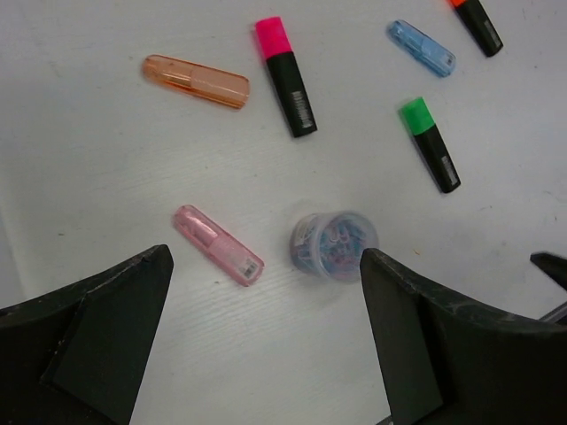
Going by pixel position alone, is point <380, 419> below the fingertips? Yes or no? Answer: yes
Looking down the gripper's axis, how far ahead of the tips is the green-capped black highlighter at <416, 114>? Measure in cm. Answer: 22.2
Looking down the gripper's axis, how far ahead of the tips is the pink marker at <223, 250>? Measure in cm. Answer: 7.4
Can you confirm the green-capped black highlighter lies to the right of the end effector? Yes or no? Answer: yes
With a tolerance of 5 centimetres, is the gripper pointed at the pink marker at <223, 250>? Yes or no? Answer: no
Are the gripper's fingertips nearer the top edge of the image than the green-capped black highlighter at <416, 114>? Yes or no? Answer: no
